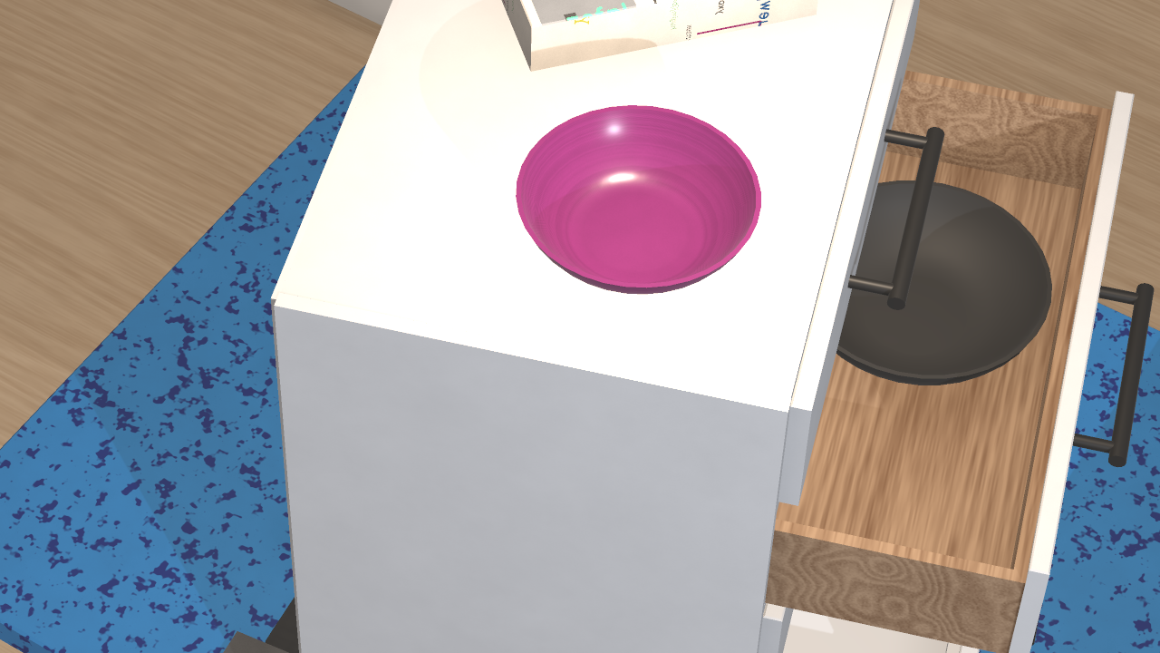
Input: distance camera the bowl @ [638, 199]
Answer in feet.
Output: 5.7 ft
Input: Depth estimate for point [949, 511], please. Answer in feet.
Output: 6.1 ft
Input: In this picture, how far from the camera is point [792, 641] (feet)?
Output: 6.7 ft
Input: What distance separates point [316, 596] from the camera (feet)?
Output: 6.2 ft
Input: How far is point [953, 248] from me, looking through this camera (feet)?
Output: 6.5 ft
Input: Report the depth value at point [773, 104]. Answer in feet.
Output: 5.9 ft
